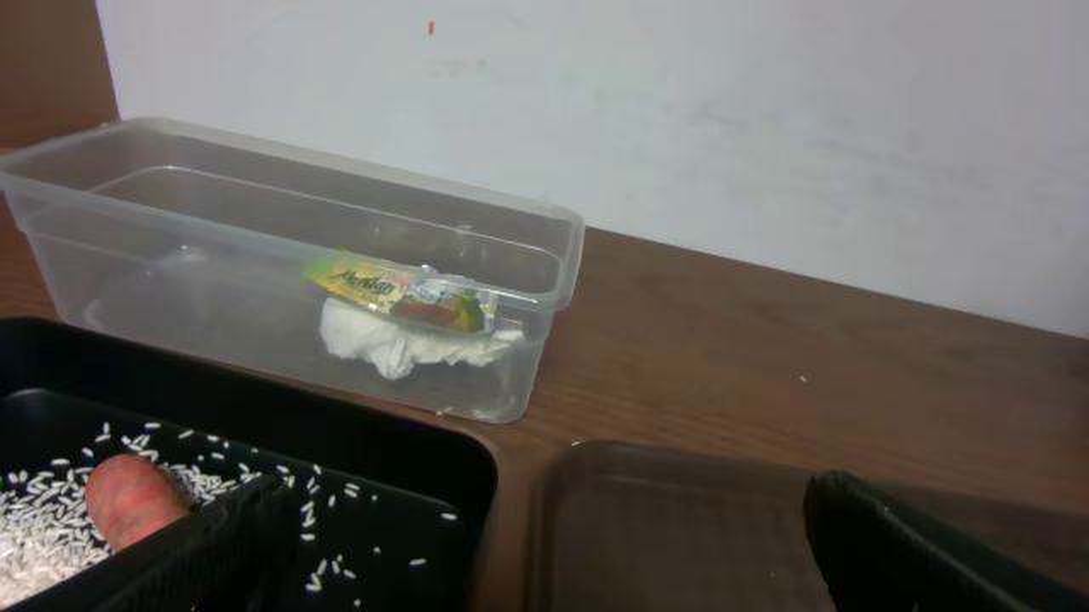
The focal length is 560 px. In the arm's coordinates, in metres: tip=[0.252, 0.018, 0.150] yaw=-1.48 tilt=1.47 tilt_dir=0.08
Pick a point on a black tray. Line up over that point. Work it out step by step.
Black tray: pixel (85, 379)
Where the gripper would land: below the picture
Error right in the picture ≈ -0.213 m
Error up in the picture ≈ 0.154 m
Picture right, in the arm's axes = (cos(yaw), sin(yaw)) = (cos(-1.48), sin(-1.48)) = (0.091, -0.996)
Picture up, in the arm's axes = (-sin(yaw), cos(yaw)) = (0.996, 0.091)
Move = error right × picture right + error up × picture up = -0.213 × (0.091, -0.996) + 0.154 × (0.996, 0.091) = (0.134, 0.226) m
Target = tip + move = (0.252, 0.018) + (0.134, 0.226) = (0.386, 0.244) m
Distance to move = √(0.134² + 0.226²) = 0.263 m
Lined up before moving (within 0.02 m)? 0.263 ≥ 0.02, so no
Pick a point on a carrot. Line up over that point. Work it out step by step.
Carrot: pixel (133, 498)
Where the gripper would land: below the picture
Error right in the picture ≈ -0.140 m
Error up in the picture ≈ 0.079 m
Picture right, in the arm's axes = (cos(yaw), sin(yaw)) = (cos(-1.48), sin(-1.48)) = (0.091, -0.996)
Picture up, in the arm's axes = (-sin(yaw), cos(yaw)) = (0.996, 0.091)
Move = error right × picture right + error up × picture up = -0.140 × (0.091, -0.996) + 0.079 × (0.996, 0.091) = (0.066, 0.147) m
Target = tip + move = (0.252, 0.018) + (0.066, 0.147) = (0.318, 0.165) m
Distance to move = √(0.066² + 0.147²) = 0.161 m
Lined up before moving (within 0.02 m)? 0.161 ≥ 0.02, so no
